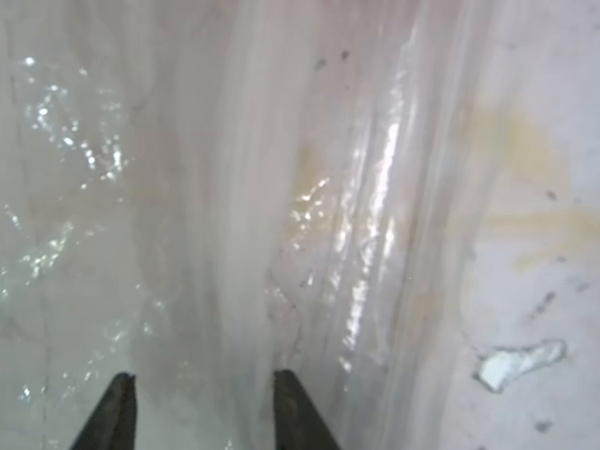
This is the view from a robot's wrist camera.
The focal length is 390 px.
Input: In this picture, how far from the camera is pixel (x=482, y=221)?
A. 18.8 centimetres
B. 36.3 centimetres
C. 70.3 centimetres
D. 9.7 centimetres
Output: D
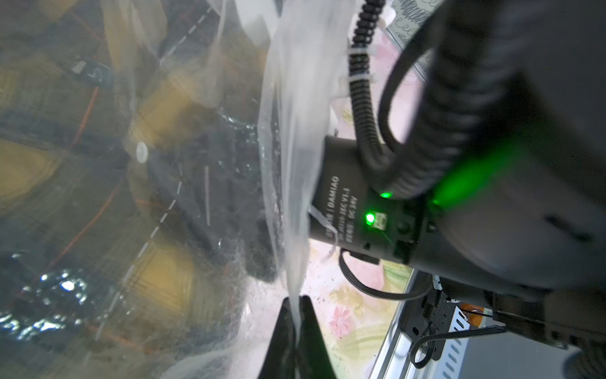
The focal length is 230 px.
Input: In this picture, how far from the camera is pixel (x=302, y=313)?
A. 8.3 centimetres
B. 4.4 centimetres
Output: A
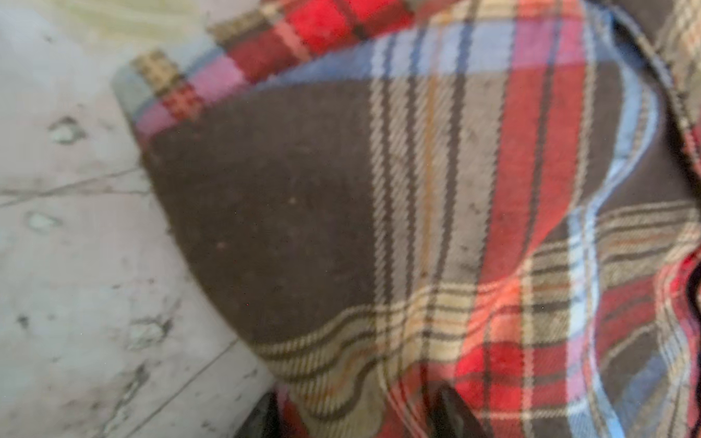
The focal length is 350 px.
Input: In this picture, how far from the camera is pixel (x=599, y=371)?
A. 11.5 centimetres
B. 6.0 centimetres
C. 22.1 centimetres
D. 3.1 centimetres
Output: A
